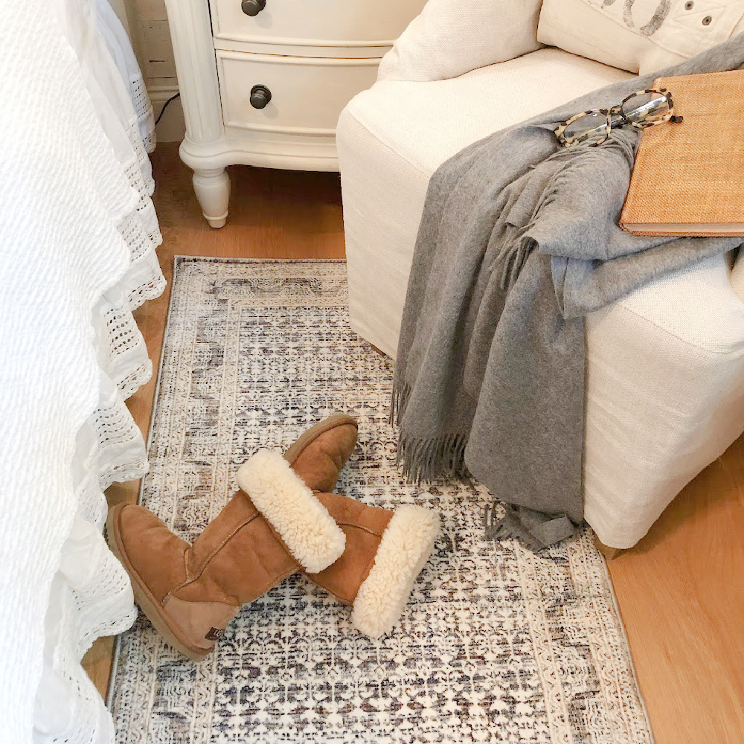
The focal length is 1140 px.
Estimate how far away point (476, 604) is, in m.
1.607
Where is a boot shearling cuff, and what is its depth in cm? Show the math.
Location: (394, 569)
Edge pixels: (364, 633), (422, 507)
Size in the image = √((422 − 364)² + (633 − 507)²) = 139 px
Real size ≈ 19.1 cm
Distance from the camera = focal length × real size ÷ size in the image = 1140 × 19.1 ÷ 139 = 156.6 cm
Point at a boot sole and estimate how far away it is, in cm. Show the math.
Location: (144, 591)
Edge pixels: (106, 520), (192, 660)
Size in the image = √((192 − 106)² + (660 − 520)²) = 164 px
Real size ≈ 22.0 cm
Distance from the camera = focal length × real size ÷ size in the image = 1140 × 22.0 ÷ 164 = 152.9 cm
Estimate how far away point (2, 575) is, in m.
1.062
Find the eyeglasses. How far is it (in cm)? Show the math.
Location: (617, 116)
Edge pixels: (556, 137), (672, 101)
Size in the image = √((672 − 556)² + (137 − 101)²) = 121 px
Real size ≈ 16.0 cm
Distance from the camera = focal length × real size ÷ size in the image = 1140 × 16.0 ÷ 121 = 150.7 cm
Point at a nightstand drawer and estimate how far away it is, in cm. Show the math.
Location: (290, 91)
Edge pixels: (220, 92), (373, 82)
Size in the image = √((373 − 220)² + (92 − 82)²) = 153 px
Real size ≈ 26.1 cm
Distance from the camera = focal length × real size ÷ size in the image = 1140 × 26.1 ÷ 153 = 194.5 cm
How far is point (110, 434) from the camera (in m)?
1.502
